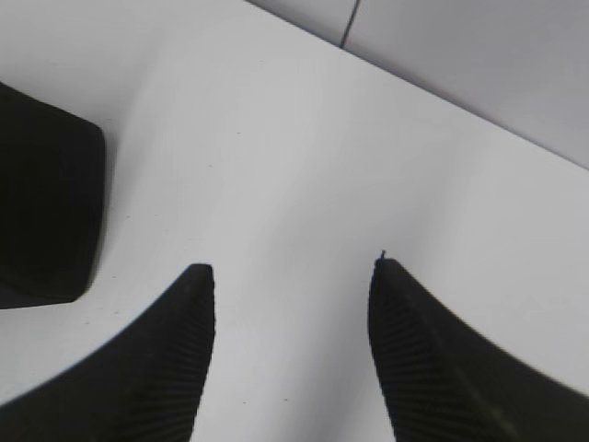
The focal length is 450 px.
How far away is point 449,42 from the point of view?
0.409m

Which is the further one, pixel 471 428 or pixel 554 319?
pixel 554 319

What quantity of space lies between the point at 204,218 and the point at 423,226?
20.8 cm

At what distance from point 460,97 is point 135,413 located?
47.4 cm

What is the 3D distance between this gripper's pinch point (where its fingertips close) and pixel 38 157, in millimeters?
283

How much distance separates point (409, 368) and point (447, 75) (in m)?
0.417

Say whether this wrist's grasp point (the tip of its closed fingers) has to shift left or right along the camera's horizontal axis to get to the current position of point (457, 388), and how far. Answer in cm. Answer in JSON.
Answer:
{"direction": "right", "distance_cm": 2.5}

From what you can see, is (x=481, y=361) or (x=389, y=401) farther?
(x=389, y=401)

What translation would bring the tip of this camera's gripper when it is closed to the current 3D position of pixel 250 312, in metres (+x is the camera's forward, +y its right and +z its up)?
(0.290, -0.040, -0.073)

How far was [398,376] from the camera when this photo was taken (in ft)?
0.317

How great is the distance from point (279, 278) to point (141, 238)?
132 millimetres

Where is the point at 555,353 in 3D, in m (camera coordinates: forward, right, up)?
(0.424, 0.241, -0.139)

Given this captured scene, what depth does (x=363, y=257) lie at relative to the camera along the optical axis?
42.6 cm

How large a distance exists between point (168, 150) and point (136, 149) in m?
0.030

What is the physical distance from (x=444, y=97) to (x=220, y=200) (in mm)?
262

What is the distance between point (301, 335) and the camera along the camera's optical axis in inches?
16.19

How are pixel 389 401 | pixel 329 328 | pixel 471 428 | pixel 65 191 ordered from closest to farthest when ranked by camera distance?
pixel 471 428, pixel 389 401, pixel 65 191, pixel 329 328

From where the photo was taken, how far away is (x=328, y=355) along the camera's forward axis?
1.345ft

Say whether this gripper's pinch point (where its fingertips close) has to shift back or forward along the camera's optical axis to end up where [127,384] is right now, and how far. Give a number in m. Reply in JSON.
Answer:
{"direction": "back", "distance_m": 0.053}

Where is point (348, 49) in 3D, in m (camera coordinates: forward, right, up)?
(0.489, 0.056, 0.167)

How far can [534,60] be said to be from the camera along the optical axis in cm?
37.8

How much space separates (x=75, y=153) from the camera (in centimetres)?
37.5

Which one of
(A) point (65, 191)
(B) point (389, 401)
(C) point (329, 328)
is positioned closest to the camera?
(B) point (389, 401)

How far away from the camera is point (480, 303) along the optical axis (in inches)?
16.79

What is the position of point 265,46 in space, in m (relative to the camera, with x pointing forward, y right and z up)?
(0.453, -0.031, 0.158)

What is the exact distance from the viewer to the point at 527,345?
0.424m

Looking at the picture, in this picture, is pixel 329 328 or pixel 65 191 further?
pixel 329 328
